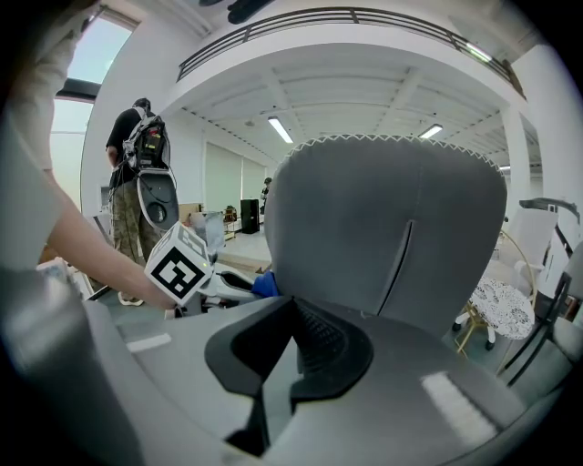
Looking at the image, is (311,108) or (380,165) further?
(311,108)

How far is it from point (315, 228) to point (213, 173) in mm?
3920

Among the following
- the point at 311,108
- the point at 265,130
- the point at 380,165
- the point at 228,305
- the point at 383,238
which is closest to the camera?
the point at 380,165

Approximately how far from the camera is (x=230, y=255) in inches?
81.53

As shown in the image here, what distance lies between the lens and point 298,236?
0.164 m

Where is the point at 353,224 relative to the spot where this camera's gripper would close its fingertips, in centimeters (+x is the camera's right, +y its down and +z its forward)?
(6.9, -6.0, 2.9)

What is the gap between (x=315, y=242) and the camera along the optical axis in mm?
158

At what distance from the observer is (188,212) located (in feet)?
8.026

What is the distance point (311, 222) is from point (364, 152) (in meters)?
0.088

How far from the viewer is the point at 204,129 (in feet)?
7.903

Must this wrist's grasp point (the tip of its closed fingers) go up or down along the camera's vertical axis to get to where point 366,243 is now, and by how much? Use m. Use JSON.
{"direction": "up", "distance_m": 0.039}

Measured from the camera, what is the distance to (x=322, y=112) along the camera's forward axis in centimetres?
222.5

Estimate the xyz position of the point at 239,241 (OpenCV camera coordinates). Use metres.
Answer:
(-1.387, 0.276, 3.353)

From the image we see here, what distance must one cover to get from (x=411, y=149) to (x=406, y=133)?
161.31 inches

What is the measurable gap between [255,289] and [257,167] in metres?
5.482

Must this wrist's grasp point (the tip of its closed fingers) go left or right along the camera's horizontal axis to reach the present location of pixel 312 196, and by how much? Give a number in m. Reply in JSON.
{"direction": "right", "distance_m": 0.027}

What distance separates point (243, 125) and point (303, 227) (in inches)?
151.57

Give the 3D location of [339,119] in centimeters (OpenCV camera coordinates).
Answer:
(98.7, -241.0, 241.9)

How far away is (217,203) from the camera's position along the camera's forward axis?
11.298 ft

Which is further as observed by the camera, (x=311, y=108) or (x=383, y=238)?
(x=311, y=108)

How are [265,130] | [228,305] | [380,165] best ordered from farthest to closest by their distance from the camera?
[265,130] → [228,305] → [380,165]

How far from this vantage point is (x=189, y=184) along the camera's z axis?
2.456 m

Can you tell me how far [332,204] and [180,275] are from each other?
19.1cm

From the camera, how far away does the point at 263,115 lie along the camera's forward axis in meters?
2.228

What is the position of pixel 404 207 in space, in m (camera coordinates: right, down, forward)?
(0.108, -0.023, 0.111)

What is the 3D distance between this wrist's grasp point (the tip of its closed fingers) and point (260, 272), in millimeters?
1671
